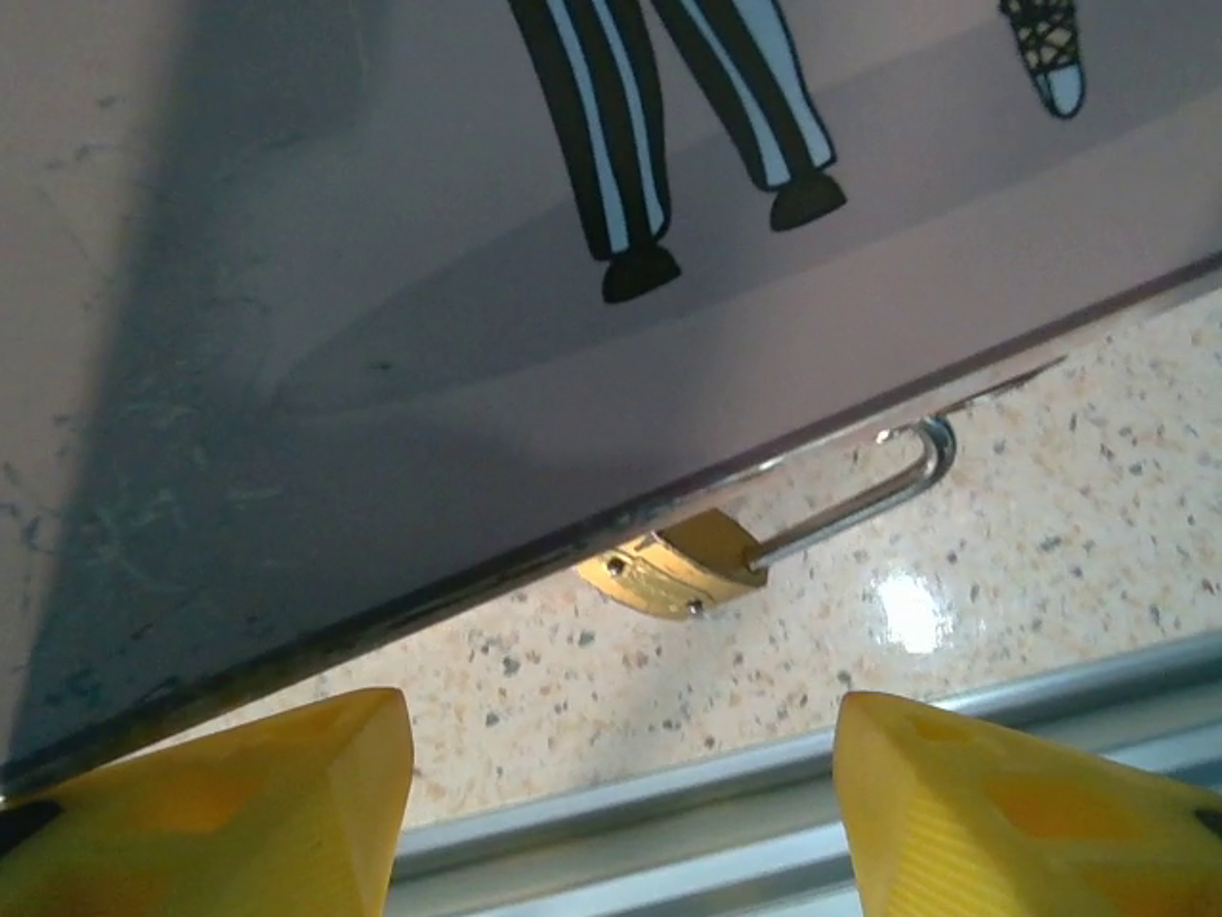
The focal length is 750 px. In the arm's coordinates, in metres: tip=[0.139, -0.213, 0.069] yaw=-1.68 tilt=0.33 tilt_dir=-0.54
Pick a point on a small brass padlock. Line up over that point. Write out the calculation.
Small brass padlock: pixel (671, 566)
Where the gripper would land: (581, 581)
Offset right in the image ≈ 0.017 m
Offset up in the image ≈ 0.004 m
Image right, in the arm's axes = (cos(yaw), sin(yaw)) = (cos(-1.68), sin(-1.68)) = (-0.109, -0.994)
Image up, in the arm's axes = (-sin(yaw), cos(yaw)) = (0.994, -0.109)
Move = offset right × image right + offset up × image up = 0.017 × (-0.109, -0.994) + 0.004 × (0.994, -0.109) = (0.002, -0.017) m
Goal = tip + move = (0.139, -0.213) + (0.002, -0.017) = (0.141, -0.230) m
Distance to move = √(0.002² + (-0.017)²) = 0.017 m
Lined up before moving (within 0.02 m)? 0.017 < 0.02, so yes
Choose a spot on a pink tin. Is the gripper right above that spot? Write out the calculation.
Pink tin: pixel (478, 247)
Where the gripper would land: (581, 581)
Offset right in the image ≈ -0.014 m
Offset up in the image ≈ 0.056 m
Image right, in the arm's axes = (cos(yaw), sin(yaw)) = (cos(-1.68), sin(-1.68)) = (-0.109, -0.994)
Image up, in the arm's axes = (-sin(yaw), cos(yaw)) = (0.994, -0.109)
Move = offset right × image right + offset up × image up = -0.014 × (-0.109, -0.994) + 0.056 × (0.994, -0.109) = (0.057, 0.008) m
Goal = tip + move = (0.139, -0.213) + (0.057, 0.008) = (0.196, -0.205) m
Distance to move = √(0.057² + 0.008²) = 0.058 m
Lined up (within 0.02 m)? 0.058 ≥ 0.02, so no
